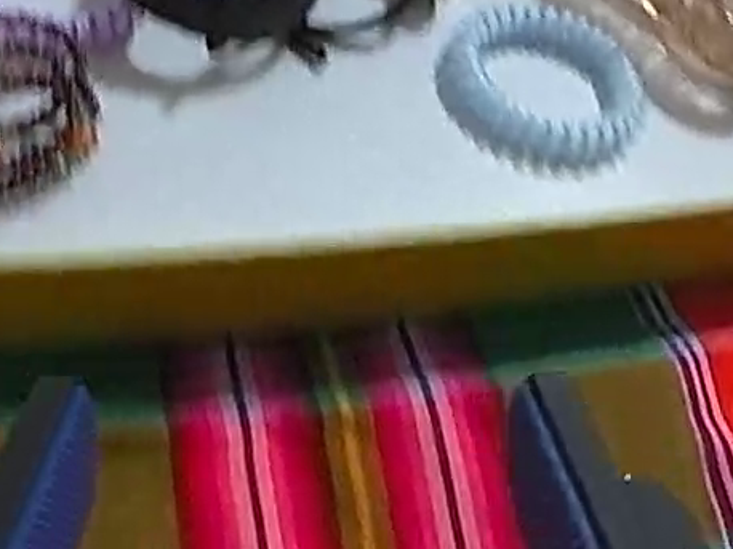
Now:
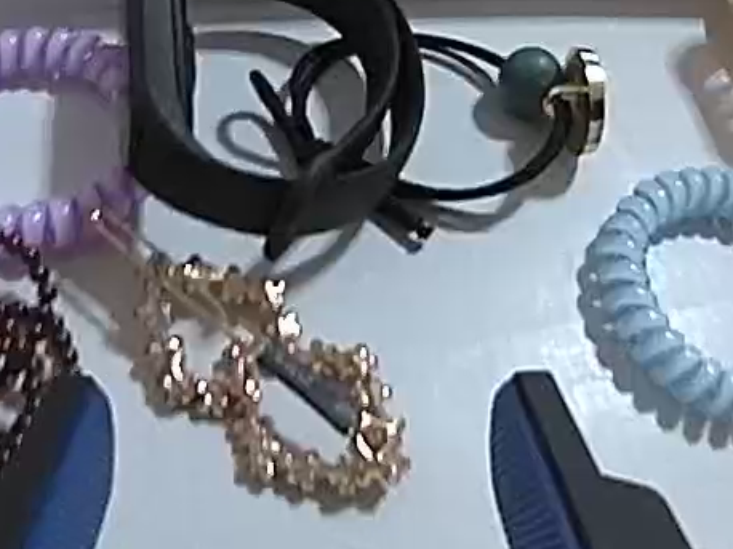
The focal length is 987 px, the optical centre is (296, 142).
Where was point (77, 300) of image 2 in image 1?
[96, 79]
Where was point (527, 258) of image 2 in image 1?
[399, 68]
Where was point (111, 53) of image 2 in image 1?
out of view
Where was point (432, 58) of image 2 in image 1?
out of view
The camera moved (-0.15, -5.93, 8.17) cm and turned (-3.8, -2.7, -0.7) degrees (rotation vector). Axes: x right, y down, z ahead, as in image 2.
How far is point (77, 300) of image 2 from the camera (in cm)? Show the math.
Match in image 1: (96, 79)
Lens distortion: small
Corrected for the turn = (96, 79) rotated by (3.8, 2.7, 0.7) degrees = (144, 12)
Parallax in y = 12 - 300 = -288 px
Pixels from centre = 12 - 142 = -130 px
Depth = (focal length * move down - pixels from centre * move ahead) / parallax = (987 * (-5.93) - (-130) * 8.17) / (-288) = (-5852.91 - (-1062.1)) / (-288) = -4790.81 / (-288) = 16.6 cm
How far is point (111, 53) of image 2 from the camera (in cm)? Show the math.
Match in image 1: out of view, so can't triangulate
Depth by eye: about 18.7 cm
